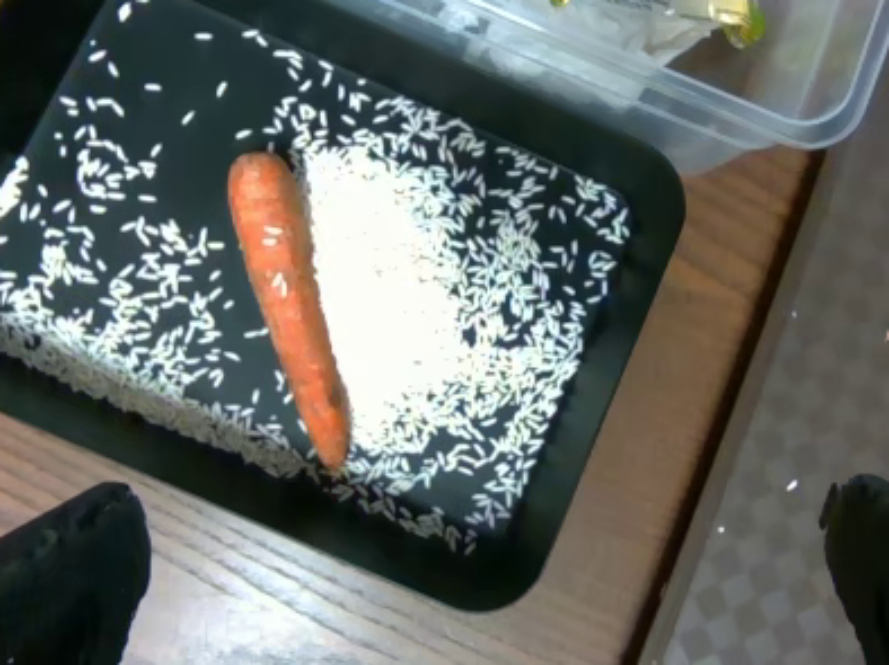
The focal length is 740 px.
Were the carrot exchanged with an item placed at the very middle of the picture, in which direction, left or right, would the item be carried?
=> left
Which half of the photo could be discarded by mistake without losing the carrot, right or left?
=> right
